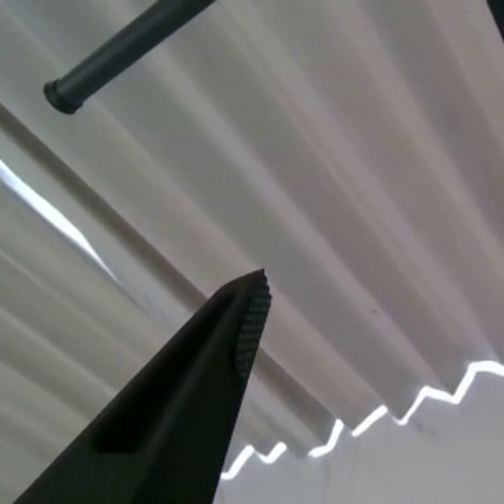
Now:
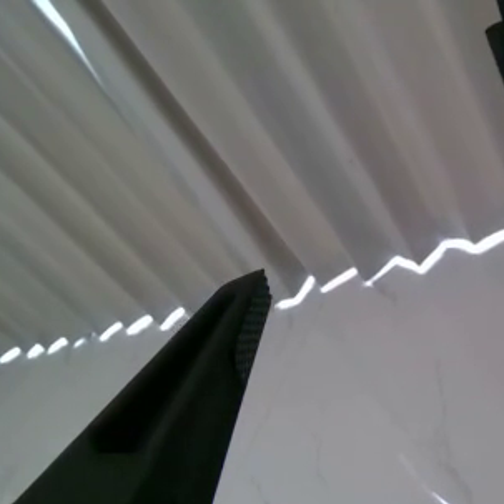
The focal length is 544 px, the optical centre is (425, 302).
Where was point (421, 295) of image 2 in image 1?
[461, 426]
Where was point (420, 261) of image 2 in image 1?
[452, 391]
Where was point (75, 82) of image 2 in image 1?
[79, 281]
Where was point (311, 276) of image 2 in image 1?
[339, 420]
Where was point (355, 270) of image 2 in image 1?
[384, 408]
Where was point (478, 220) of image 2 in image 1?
[503, 338]
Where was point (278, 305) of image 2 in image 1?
[311, 453]
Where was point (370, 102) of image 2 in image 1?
[384, 254]
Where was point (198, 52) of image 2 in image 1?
[207, 237]
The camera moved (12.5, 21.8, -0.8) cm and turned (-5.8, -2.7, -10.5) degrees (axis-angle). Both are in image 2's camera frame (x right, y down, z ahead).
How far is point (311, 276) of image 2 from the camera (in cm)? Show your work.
Match in image 1: (339, 420)
Lens distortion: small
Without the rotation = (339, 420) rotated by (5.8, 2.7, 10.5) degrees = (351, 348)
Shift in y = 348 − 276 = 72 px
Pixels from centre = 348 − 302 = 46 px
Depth = (focal length × move down − pixels from centre × move ahead) ÷ shift = (544 × 21.8 − 46 × (-0.8)) ÷ 72 = (11859.2 − (-36.8)) ÷ 72 = 11896 ÷ 72 = 165.2 cm
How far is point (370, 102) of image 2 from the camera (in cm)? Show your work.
Match in image 1: (384, 254)
Lens distortion: small
Without the rotation = (384, 254) rotated by (5.8, 2.7, 10.5) degrees = (424, 194)
Shift in y = 194 − 102 = 92 px
Pixels from centre = 194 − 302 = -108 px
Depth = (focal length × move down − pixels from centre × move ahead) ÷ shift = (544 × 21.8 − (-108) × (-0.8)) ÷ 92 = (11859.2 − 86.4) ÷ 92 = 11772.8 ÷ 92 = 128.0 cm
